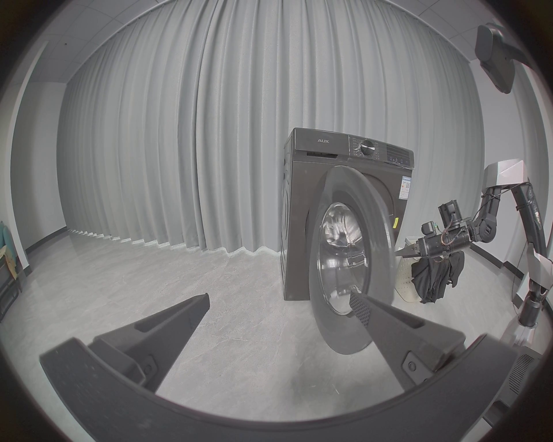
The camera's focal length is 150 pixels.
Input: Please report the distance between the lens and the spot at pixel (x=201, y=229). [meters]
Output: 1.161
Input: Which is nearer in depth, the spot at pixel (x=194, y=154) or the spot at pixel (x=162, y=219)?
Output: spot at pixel (x=194, y=154)
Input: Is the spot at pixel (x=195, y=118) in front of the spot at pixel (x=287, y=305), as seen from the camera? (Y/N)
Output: N
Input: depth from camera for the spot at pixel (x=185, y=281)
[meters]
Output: 0.870
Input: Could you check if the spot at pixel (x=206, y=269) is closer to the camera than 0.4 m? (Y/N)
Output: N
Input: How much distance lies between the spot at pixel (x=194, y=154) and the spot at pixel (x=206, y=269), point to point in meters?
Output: 0.852
